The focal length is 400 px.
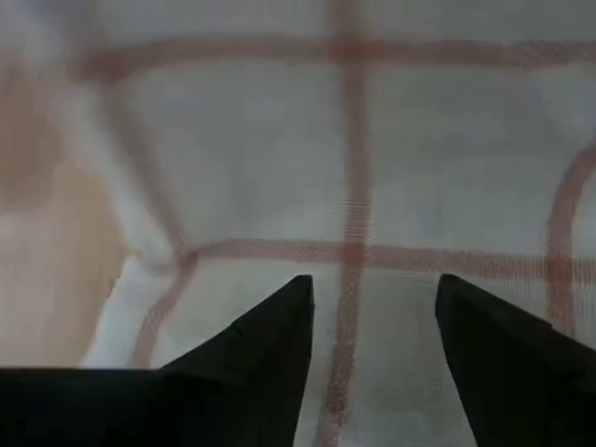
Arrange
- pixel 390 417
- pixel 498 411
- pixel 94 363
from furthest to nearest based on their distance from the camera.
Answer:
pixel 94 363, pixel 390 417, pixel 498 411

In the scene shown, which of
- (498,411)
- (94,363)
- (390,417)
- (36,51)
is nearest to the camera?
(498,411)

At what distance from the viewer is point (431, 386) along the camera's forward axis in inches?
4.24

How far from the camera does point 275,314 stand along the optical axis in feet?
0.265

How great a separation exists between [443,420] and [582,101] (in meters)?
0.116

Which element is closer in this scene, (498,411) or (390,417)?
(498,411)

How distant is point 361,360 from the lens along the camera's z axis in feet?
0.379

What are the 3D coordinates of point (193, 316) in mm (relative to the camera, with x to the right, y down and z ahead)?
(-34, 31, 135)

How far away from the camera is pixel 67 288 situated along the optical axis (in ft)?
0.495

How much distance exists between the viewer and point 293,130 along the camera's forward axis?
0.158 meters

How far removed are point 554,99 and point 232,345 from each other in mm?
137

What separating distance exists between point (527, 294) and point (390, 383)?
1.86 inches

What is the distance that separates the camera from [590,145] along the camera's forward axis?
0.125 metres

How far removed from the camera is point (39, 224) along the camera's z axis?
0.168m

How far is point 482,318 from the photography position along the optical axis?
3.01 inches

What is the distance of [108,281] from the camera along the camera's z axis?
14.8cm

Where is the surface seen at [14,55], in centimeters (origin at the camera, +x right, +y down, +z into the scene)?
(-15.2, -9.0, 22.6)

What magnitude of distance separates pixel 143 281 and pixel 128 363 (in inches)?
1.09

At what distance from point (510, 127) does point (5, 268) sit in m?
0.195

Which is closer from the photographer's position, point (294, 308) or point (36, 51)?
point (294, 308)

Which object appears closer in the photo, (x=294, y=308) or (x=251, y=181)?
(x=294, y=308)

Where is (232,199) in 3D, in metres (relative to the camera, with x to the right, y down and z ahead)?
(-0.024, -0.009, 0.151)

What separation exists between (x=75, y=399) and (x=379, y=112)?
138 millimetres
